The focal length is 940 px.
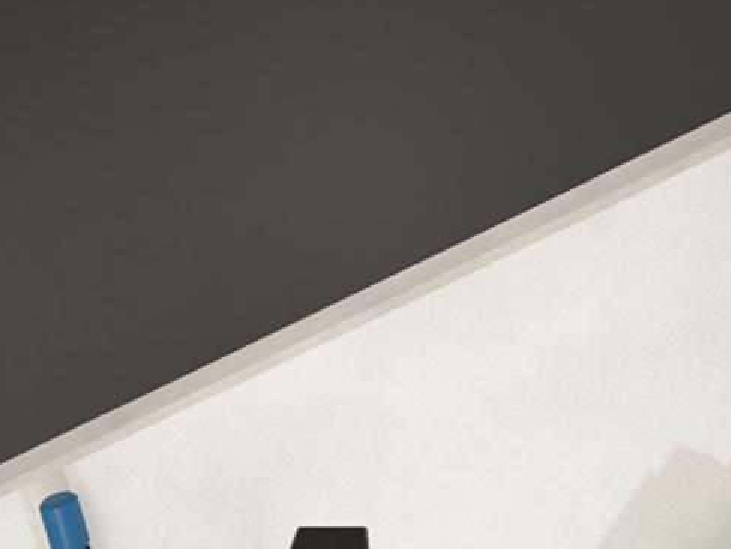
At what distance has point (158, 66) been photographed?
859 mm

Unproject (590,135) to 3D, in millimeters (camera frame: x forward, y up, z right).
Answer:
(863, 126, 205)

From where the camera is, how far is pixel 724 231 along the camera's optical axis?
0.583 feet

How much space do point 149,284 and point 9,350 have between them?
0.15 m

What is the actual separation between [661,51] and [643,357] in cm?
73.3

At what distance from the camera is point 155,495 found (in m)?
0.19

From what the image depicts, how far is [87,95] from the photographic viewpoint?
2.835 feet

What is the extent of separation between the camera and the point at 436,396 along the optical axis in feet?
0.60

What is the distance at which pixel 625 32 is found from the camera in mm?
848

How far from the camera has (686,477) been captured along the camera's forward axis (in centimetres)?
18.6

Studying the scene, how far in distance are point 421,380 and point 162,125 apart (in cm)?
73.0

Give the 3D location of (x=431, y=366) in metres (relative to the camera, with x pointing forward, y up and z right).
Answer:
(0.183, -0.018, 0.013)

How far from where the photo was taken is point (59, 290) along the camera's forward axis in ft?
2.93

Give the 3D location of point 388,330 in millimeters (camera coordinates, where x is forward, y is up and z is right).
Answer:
(182, -11, 4)

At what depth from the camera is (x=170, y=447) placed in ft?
0.61

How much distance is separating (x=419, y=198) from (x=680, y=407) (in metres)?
0.70
